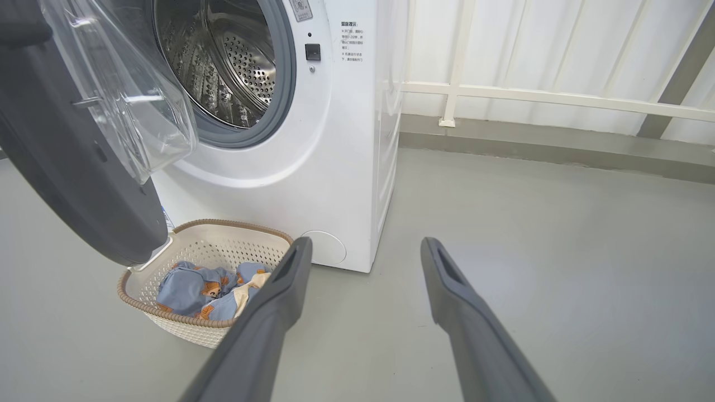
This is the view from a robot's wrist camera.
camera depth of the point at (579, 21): 928 mm
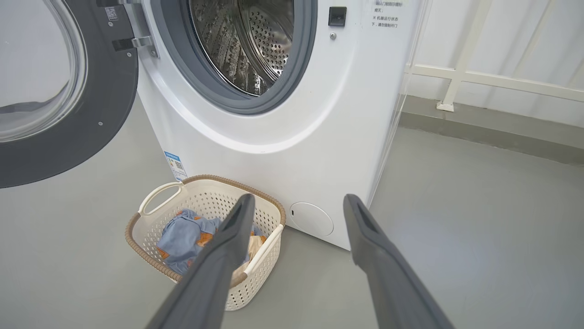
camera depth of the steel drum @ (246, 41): 650 mm
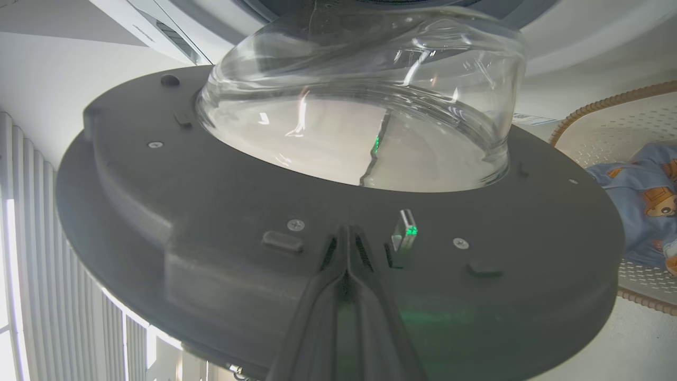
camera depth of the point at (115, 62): 1146 mm
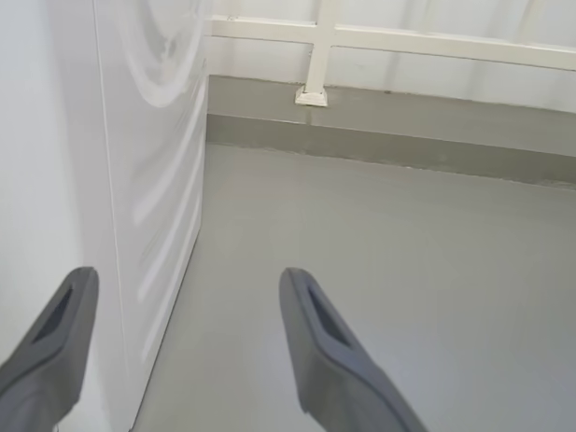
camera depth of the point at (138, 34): 291 mm
